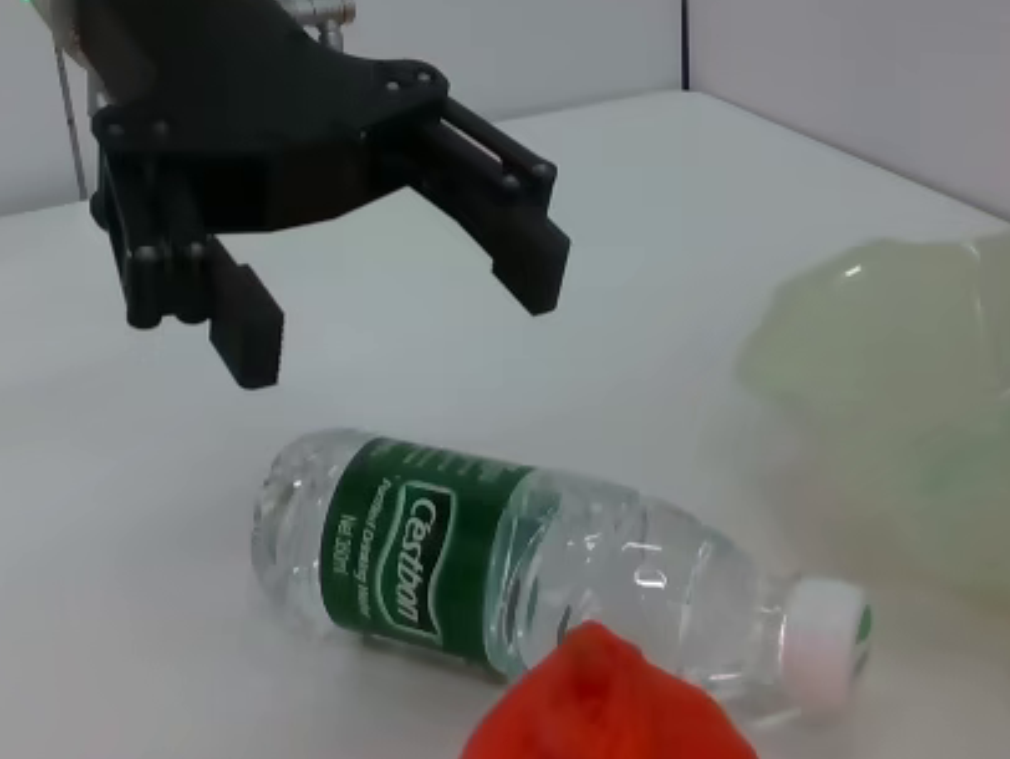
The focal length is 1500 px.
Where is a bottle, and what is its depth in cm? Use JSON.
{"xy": [466, 556], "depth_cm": 42.1}
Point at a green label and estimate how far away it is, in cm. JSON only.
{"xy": [416, 511], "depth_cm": 43.3}
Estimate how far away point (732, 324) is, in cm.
66.2
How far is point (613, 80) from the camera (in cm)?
98.9
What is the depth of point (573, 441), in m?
0.575
